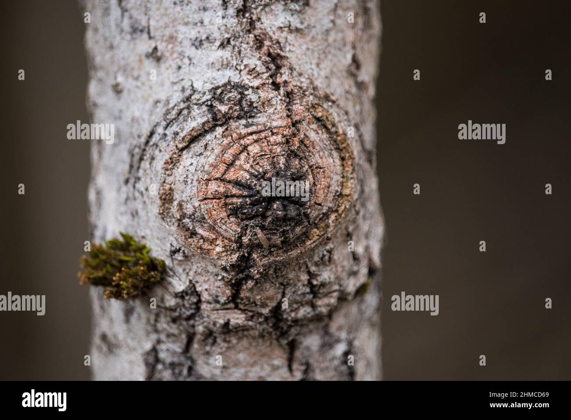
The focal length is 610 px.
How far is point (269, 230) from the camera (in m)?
0.164
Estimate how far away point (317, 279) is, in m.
0.177
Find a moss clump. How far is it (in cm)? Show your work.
Pixel: (121, 267)
Edge pixels: (81, 265), (165, 269)
Apparent size = sqrt((165 - 81)^2 + (269 - 265)^2) = 84 px
Actual size ≈ 2.5 cm
Depth = focal length * actual size / apparent size = 610 * 2.5 / 84 = 18.2 cm
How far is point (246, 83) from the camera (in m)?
0.165
